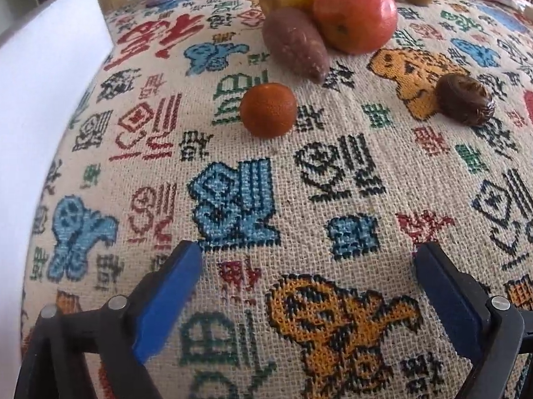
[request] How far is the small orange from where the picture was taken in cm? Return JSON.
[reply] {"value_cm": 13.9}
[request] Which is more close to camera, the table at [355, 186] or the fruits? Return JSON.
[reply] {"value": "table"}
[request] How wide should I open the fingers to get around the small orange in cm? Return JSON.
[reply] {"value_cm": 3.1}
